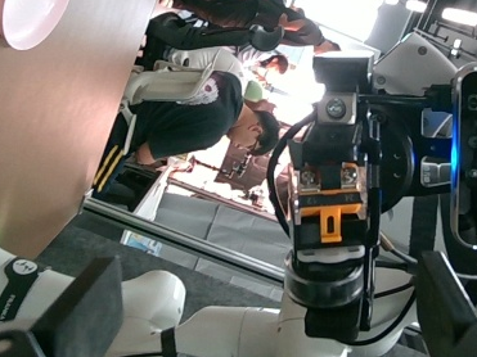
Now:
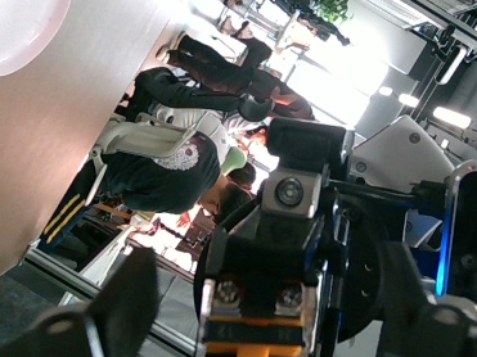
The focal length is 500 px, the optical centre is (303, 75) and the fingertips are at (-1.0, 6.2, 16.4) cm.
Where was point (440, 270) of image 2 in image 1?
[453, 152]
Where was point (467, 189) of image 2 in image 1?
[467, 87]
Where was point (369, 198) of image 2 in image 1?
[391, 104]
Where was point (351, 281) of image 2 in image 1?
[385, 168]
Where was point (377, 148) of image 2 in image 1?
[392, 64]
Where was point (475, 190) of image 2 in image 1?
[474, 87]
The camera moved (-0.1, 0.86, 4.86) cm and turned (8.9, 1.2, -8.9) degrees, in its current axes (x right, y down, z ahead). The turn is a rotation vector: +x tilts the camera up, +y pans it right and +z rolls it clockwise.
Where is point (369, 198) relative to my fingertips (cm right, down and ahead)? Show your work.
Match in image 1: (391, 104)
Lens distortion: small
Corrected for the turn = (391, 104) rotated by (-8.9, -1.2, 8.9) degrees = (370, 196)
Parallax in y = 196 - 198 = -2 px, too small to triangulate
Depth ~ 24.8 cm
Right of the camera = (x - centre x) * depth / focal length = (369 - 303) * 24.8 / 500 = 3.3 cm
Down from the camera = (y - centre y) * depth / focal length = (198 - 75) * 24.8 / 500 = 6.1 cm
Offset = (right, down, depth) - fingertips = (3.3, 6.1, 24.8) - (-1.0, 6.2, 16.4) = (4.3, -0.1, 8.4) cm
Between the fingers? no
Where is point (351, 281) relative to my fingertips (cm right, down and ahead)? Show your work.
Match in image 1: (385, 168)
Lens distortion: too large to triangulate
Depth ~ 24.2 cm
Right of the camera = (x - centre x) * depth / focal length = (351 - 303) * 24.2 / 500 = 2.3 cm
Down from the camera = (y - centre y) * depth / focal length = (281 - 75) * 24.2 / 500 = 10.0 cm
Offset = (right, down, depth) - fingertips = (2.3, 10.0, 24.2) - (-1.0, 6.2, 16.4) = (3.3, 3.8, 7.8) cm
Between the fingers? no
